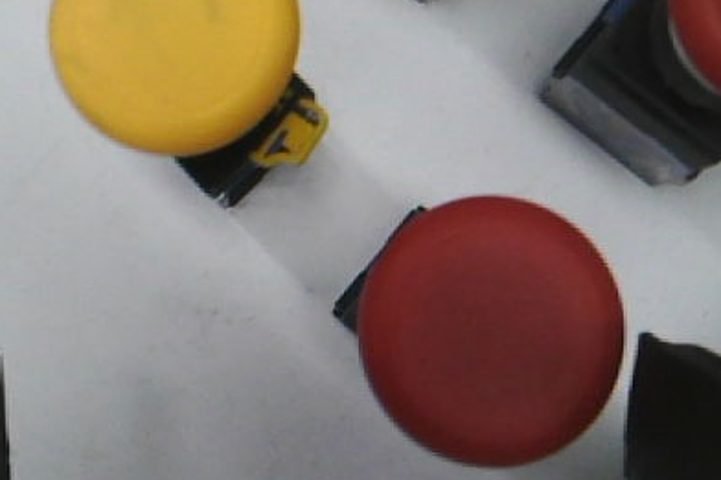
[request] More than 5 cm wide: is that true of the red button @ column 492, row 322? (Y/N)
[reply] N
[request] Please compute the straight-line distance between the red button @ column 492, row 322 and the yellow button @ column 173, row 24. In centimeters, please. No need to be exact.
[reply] 6
